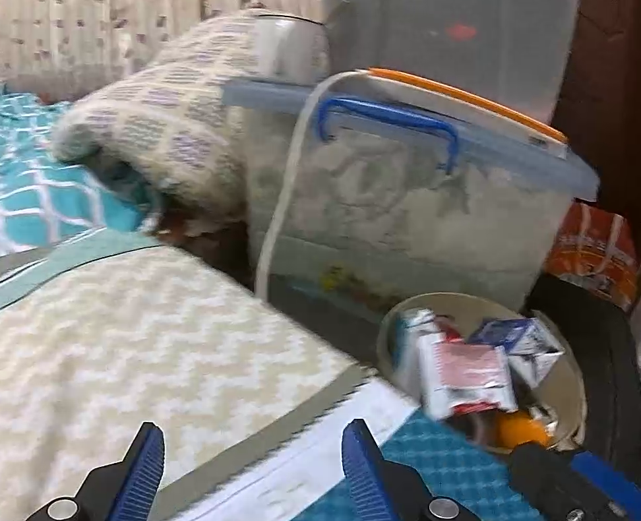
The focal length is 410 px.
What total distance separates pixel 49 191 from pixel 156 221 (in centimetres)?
19.9

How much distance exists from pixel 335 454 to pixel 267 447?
4.4 cm

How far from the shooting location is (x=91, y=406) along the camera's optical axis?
24.0 centimetres

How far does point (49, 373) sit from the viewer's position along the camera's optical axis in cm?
25.8

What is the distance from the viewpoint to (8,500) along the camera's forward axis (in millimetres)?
158

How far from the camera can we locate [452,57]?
43.8cm

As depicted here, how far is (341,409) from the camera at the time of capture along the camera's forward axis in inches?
10.62

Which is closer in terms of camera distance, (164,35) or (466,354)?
(466,354)

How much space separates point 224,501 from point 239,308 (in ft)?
0.66

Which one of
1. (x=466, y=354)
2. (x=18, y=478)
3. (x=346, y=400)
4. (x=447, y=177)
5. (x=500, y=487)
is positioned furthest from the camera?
(x=447, y=177)

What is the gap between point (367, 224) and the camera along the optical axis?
49.7 centimetres

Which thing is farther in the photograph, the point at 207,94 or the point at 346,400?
the point at 207,94

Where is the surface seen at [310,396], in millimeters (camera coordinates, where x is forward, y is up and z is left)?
(280, -97, 6)

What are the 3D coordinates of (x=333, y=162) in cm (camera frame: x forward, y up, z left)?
(47.5, 11.7, -1.7)

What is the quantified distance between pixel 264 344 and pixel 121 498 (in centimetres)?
26.3

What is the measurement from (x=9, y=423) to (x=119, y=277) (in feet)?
0.65

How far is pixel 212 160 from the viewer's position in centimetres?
56.1

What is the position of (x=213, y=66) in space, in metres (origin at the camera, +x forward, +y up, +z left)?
(0.623, 0.339, 0.165)

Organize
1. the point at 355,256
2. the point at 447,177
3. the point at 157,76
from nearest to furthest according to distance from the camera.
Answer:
the point at 447,177, the point at 355,256, the point at 157,76

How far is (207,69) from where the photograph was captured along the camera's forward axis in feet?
2.02

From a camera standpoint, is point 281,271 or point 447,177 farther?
point 281,271

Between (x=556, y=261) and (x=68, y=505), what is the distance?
1248mm

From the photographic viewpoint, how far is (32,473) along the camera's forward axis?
0.18m
